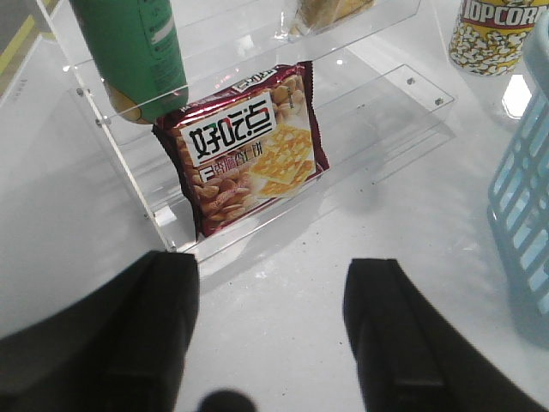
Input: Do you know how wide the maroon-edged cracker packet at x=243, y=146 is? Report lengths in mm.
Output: Around 135 mm.
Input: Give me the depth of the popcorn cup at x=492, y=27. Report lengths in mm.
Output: Around 487 mm.
